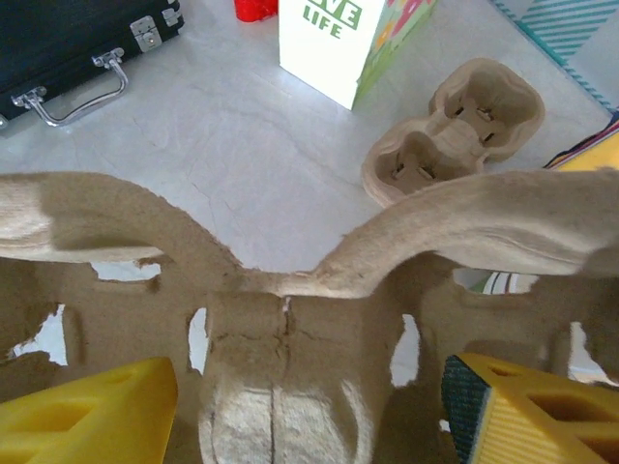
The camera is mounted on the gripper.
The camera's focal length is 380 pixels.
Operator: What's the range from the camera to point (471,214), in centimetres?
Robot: 6.1 centimetres.
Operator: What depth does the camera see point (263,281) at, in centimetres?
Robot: 6.7 centimetres.
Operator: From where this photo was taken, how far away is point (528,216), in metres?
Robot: 0.061 metres.
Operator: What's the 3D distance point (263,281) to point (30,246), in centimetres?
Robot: 4.6 centimetres.
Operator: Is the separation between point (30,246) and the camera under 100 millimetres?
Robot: Yes.
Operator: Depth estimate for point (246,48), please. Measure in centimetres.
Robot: 48.1 centimetres.
